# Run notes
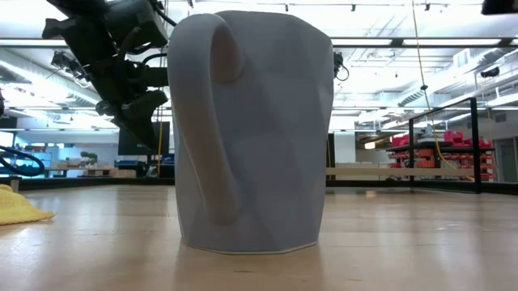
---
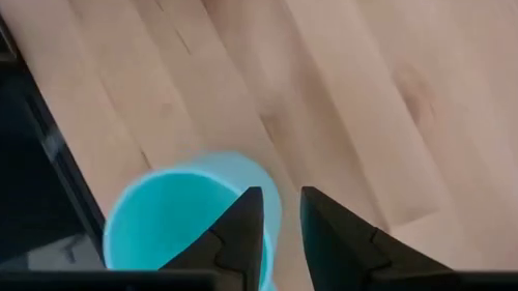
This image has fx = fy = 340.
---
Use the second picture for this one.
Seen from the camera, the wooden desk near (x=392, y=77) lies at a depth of 235 mm.
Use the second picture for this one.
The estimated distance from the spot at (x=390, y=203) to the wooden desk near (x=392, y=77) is 91 mm.
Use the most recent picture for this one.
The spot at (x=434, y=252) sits 250 mm from the camera.
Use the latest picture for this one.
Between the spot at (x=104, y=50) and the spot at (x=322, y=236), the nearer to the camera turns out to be the spot at (x=322, y=236).
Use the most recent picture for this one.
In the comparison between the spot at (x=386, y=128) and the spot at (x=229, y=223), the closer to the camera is the spot at (x=229, y=223).
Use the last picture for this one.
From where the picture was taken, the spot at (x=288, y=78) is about 245 mm away.
